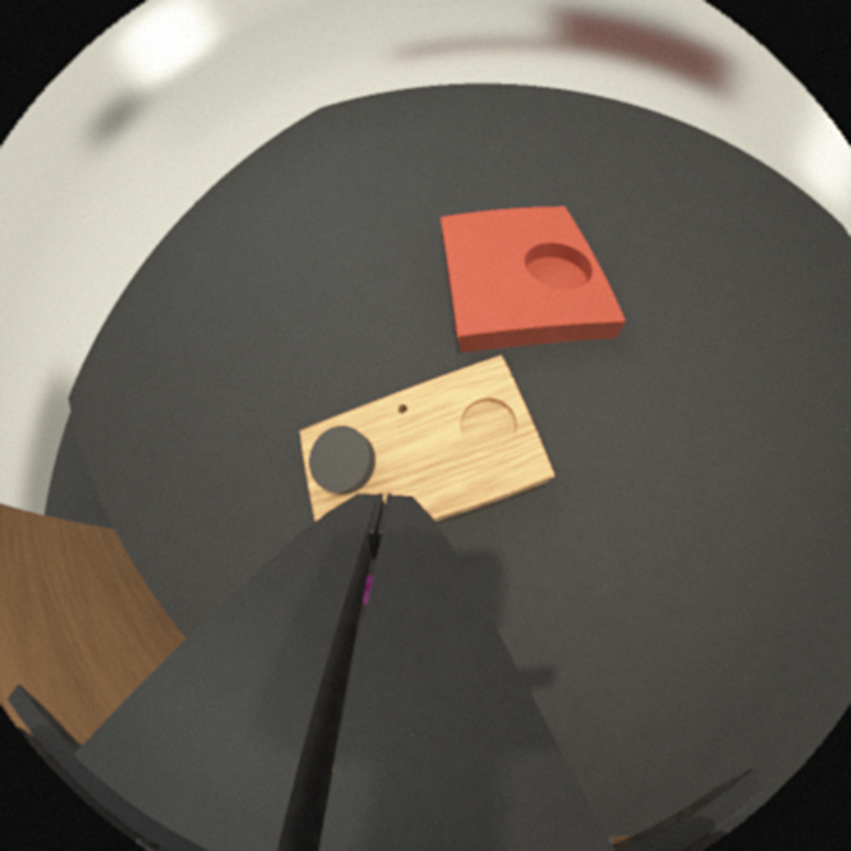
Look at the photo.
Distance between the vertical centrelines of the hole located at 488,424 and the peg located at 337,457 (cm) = 7.2
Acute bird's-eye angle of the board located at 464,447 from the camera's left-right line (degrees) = 17
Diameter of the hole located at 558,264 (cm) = 4.5
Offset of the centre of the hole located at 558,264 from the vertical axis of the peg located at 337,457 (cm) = 17.3
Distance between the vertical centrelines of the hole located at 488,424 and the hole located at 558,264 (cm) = 11.7
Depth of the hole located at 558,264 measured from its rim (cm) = 1.4
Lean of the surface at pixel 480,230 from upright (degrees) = 90
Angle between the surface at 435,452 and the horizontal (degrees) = 0
